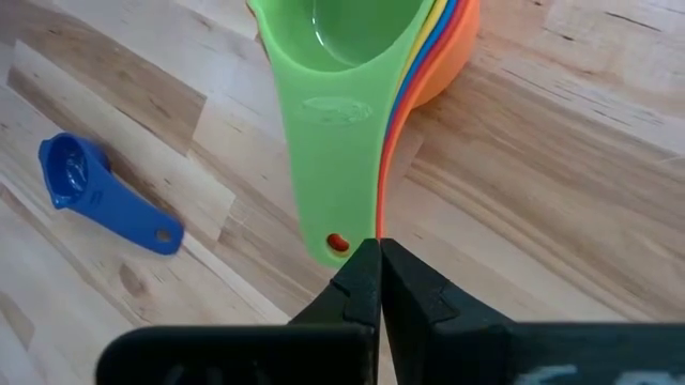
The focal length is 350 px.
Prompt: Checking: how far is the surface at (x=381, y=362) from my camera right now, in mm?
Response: 183 mm.

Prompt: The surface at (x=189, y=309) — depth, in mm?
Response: 238 mm.

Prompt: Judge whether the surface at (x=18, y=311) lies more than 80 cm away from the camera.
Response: No.

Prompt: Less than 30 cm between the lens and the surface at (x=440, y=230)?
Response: Yes.

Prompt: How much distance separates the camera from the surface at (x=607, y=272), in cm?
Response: 14.1 cm.

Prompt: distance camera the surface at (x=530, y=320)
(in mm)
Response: 153 mm.

